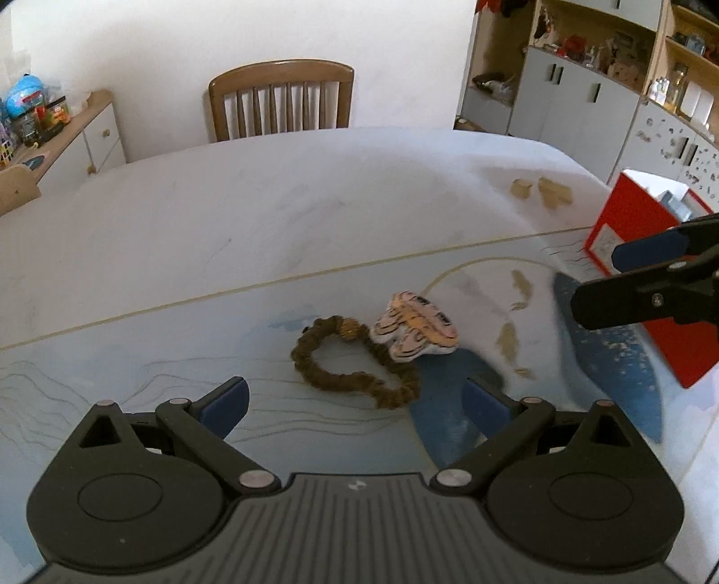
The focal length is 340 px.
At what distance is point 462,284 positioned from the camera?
0.269 m

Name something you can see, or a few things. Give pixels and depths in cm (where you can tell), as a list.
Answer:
- red box [685, 350]
- brown scrunchie hair tie [351, 364]
- cartoon-face hair clip [416, 330]: 19.6 cm
- wooden chair [281, 101]: 94.3 cm

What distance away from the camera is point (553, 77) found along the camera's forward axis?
5.459 ft

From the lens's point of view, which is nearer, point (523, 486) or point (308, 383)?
point (523, 486)

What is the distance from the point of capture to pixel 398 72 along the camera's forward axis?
40.21 inches

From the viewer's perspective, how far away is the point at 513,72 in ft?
7.211

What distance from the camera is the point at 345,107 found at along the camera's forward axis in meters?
0.970

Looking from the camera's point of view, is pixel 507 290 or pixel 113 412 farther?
pixel 507 290

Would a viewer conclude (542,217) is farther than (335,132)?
No

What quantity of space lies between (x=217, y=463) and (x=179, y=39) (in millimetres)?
1136

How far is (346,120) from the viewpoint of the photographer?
1008mm

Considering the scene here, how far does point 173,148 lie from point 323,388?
1.103 metres

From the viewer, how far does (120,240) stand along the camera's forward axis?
28.0 centimetres

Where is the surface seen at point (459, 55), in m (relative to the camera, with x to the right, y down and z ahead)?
(0.408, -0.958, 1.020)

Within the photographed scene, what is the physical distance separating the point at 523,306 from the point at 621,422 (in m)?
0.201

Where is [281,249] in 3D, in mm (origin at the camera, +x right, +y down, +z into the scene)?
(-64, -43, 281)

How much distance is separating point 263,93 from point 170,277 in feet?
3.026

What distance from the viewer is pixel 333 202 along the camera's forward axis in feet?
1.091
